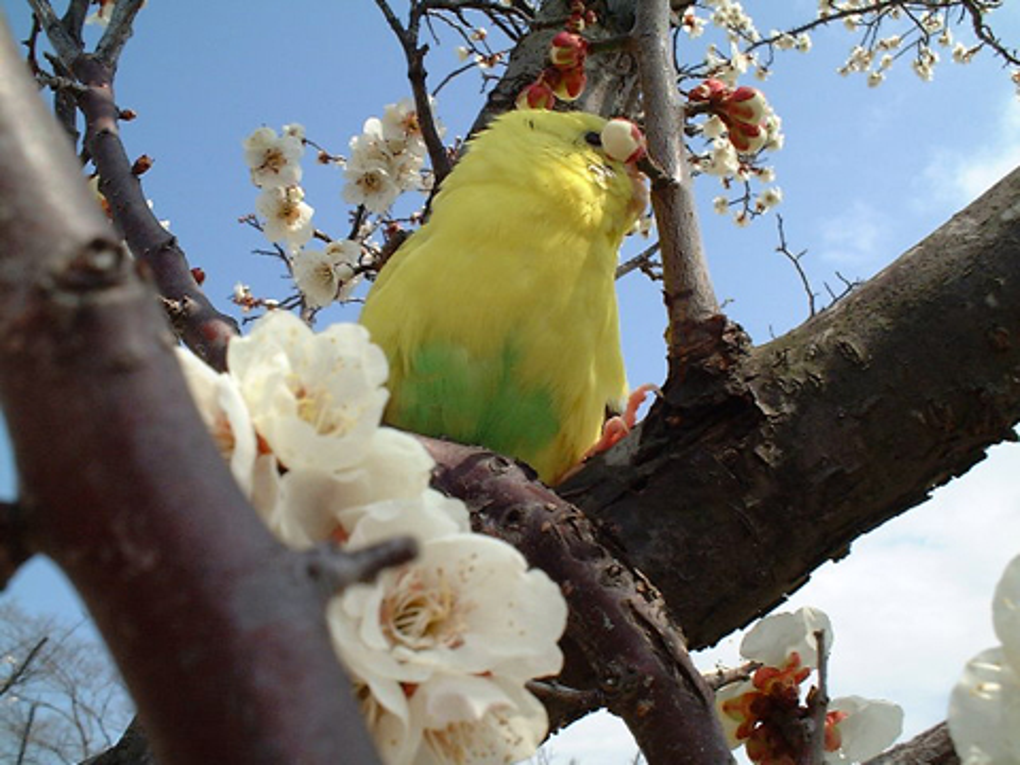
I'd like to know which is nearer the camera: the sunlit flower @ (453, 615) or the plum blossom cluster @ (362, 188).
=> the sunlit flower
Determine the distance from the sunlit flower @ (453, 615) to the plum blossom cluster @ (362, 188). Roughly is fine.
=> 34 cm
Sanity check: how long is the sunlit flower @ (453, 615) really? Roughly is fine.
=> 3 cm
